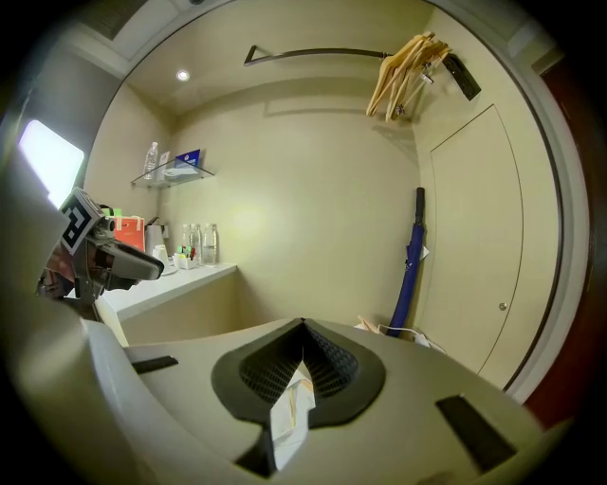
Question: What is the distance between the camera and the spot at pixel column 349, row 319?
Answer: 64.6 cm.

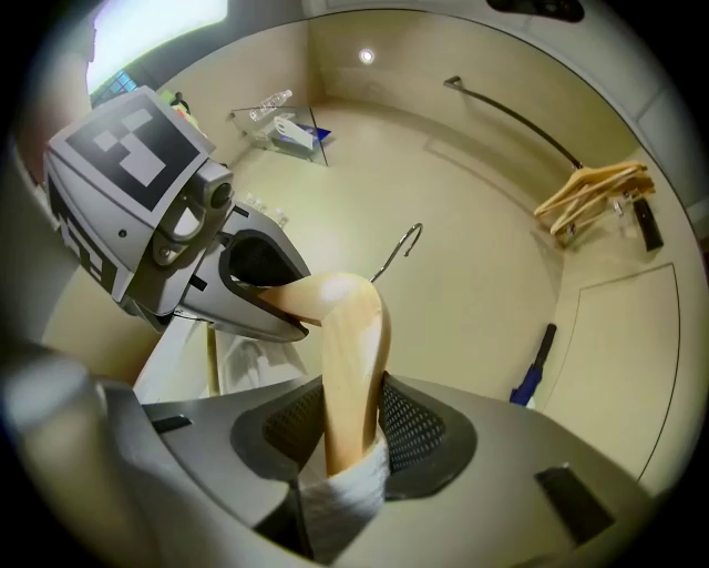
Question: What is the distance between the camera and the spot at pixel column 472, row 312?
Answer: 44.3 cm.

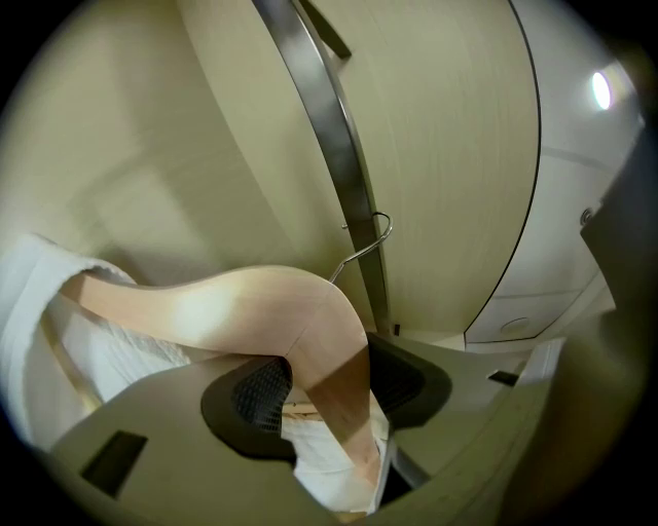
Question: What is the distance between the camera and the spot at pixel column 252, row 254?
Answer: 32.9 cm.

